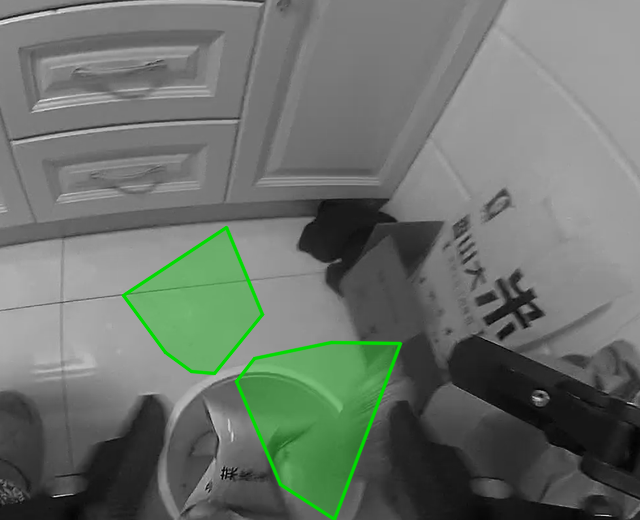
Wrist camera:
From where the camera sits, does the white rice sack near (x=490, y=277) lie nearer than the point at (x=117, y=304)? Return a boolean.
true
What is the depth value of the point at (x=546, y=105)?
56.2 cm
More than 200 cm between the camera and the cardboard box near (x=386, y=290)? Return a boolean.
false
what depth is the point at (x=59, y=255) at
79.5 cm
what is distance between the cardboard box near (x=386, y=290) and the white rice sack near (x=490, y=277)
22.5 cm
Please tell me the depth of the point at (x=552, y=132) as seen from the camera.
56.5 cm
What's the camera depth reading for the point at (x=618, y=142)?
47.8 cm
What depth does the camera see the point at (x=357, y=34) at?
55.0 cm
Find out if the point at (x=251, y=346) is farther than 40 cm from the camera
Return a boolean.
true
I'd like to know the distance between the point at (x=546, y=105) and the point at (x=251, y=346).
71.1 cm
